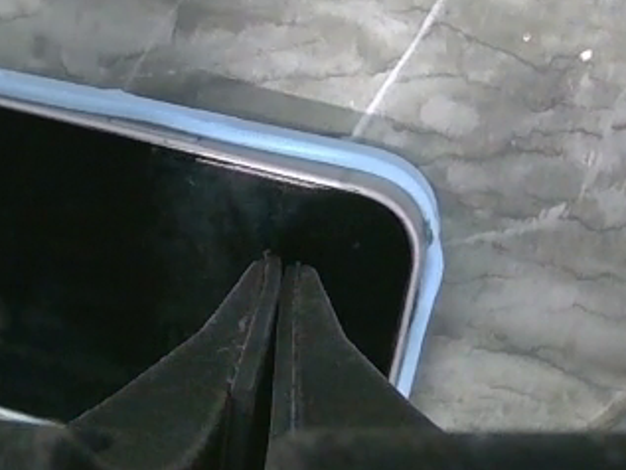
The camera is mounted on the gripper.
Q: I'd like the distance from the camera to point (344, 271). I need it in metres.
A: 0.158 m
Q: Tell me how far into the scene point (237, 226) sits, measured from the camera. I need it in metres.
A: 0.160 m
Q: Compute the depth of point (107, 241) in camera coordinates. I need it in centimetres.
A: 16.9 cm
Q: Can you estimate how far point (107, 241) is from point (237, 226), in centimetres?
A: 2.8 cm
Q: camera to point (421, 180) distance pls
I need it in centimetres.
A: 15.5 cm
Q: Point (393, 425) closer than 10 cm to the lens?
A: Yes
